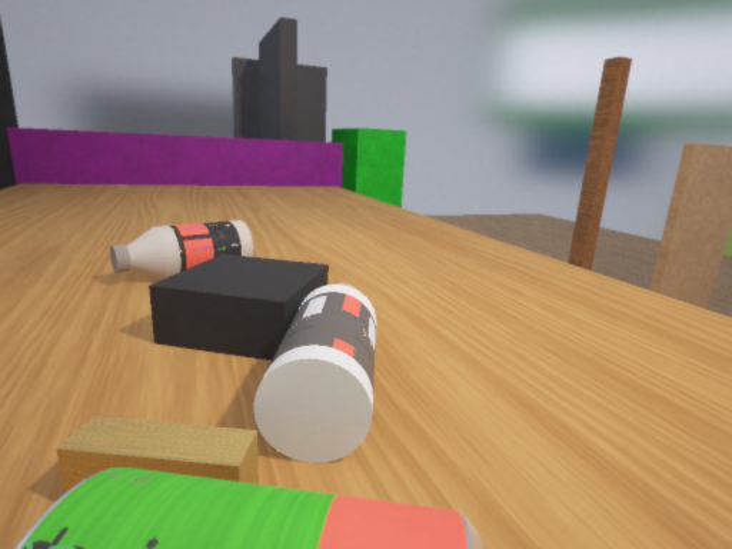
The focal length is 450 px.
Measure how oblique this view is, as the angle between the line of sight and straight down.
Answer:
74 deg
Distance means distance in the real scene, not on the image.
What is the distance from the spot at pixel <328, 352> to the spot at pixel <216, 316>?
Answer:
148 mm
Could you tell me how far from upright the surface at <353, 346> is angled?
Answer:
53 deg
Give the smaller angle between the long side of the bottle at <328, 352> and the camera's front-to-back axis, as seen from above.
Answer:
2 deg
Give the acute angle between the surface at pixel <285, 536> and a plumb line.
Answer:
89 deg
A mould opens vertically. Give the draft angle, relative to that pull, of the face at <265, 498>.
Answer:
68 deg
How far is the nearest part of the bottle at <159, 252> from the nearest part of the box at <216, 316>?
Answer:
73 mm
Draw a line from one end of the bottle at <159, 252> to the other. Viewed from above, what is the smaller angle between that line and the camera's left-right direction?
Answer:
41 deg
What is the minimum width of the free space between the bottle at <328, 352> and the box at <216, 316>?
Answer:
4 mm
